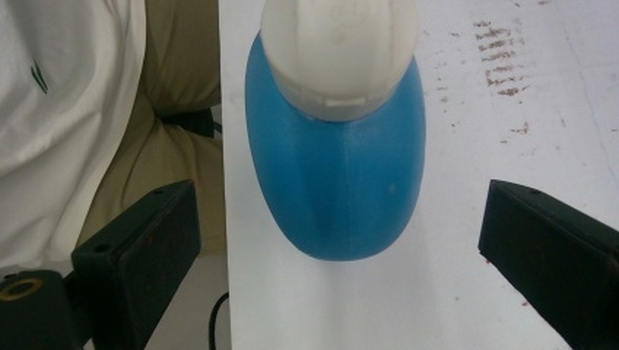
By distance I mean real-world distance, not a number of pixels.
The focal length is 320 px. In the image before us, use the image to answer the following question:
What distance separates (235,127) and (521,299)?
25.5cm

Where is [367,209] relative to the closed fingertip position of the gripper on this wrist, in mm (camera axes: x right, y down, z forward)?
(7, 3, -26)

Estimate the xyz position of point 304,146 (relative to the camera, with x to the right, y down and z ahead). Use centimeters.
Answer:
(-0.1, -0.7, 8.0)

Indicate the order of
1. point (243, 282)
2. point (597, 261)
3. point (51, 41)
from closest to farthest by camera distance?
1. point (597, 261)
2. point (243, 282)
3. point (51, 41)

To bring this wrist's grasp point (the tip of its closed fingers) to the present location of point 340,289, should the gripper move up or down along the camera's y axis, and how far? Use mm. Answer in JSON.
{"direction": "down", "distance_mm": 78}

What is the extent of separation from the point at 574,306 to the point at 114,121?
1.317 feet

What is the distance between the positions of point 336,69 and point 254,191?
0.652ft

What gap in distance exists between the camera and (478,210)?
0.799ft

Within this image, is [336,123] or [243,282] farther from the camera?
[243,282]

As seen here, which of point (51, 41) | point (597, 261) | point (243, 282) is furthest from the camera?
point (51, 41)

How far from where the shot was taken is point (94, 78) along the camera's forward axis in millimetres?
327

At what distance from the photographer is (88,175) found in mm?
331

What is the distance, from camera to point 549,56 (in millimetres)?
268

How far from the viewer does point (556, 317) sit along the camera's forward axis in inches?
2.79

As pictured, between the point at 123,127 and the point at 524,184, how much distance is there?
398mm

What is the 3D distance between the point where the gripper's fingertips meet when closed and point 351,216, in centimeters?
2.6

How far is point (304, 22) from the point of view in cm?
6.1

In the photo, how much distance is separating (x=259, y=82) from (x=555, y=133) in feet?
0.889

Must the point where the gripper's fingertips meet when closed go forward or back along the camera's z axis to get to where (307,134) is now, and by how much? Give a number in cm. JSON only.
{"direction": "back", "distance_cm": 3.3}

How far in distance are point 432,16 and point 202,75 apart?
0.296 m

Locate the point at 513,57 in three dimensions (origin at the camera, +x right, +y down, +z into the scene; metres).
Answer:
(0.174, -0.100, 0.269)

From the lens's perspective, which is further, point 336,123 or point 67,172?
point 67,172

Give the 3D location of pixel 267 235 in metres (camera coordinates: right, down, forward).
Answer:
(-0.032, 0.047, 0.244)

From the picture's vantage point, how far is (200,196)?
365 mm

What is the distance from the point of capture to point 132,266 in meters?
0.062

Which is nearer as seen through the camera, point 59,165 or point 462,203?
point 462,203

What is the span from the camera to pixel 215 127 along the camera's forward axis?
51.5 centimetres
